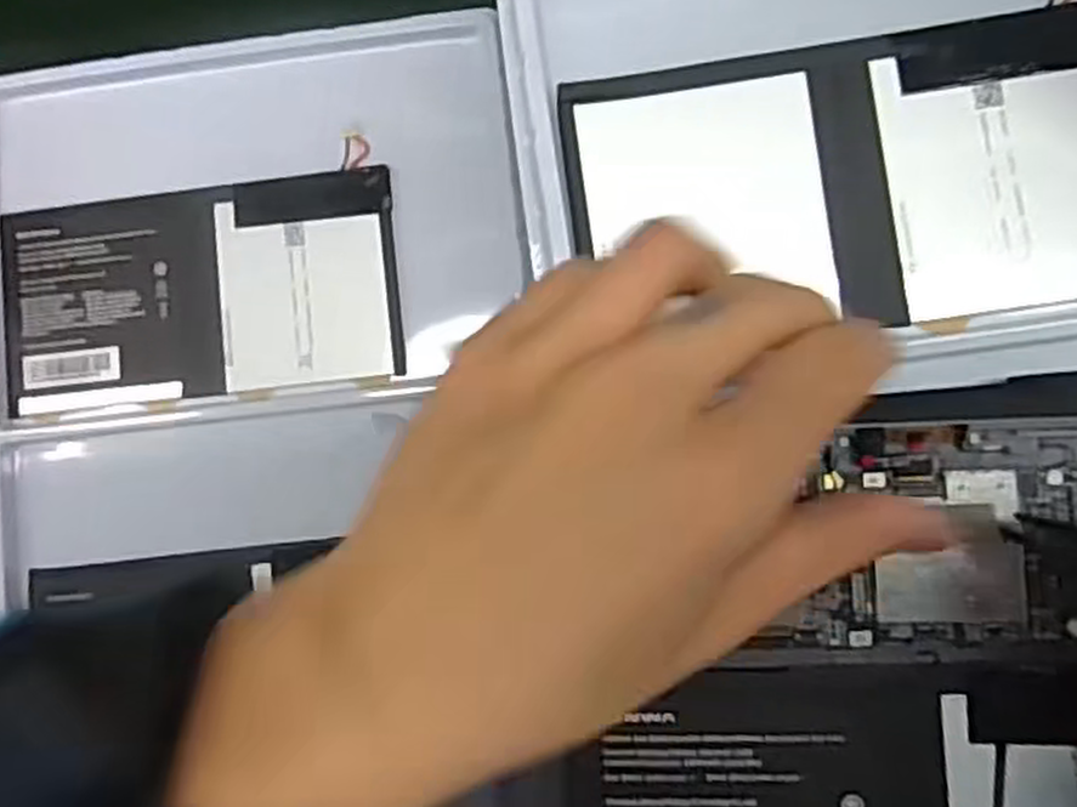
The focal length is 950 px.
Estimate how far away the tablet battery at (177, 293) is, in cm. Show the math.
Opposite edges: (4, 320), (398, 272)
Actual size: about 17.4 cm
Size in the image = sqrt((398 - 4)^2 + (320 - 272)^2) = 397 px
Distance from the camera = focal length * actual size / size in the image = 950 * 17.4 / 397 = 41.6 cm
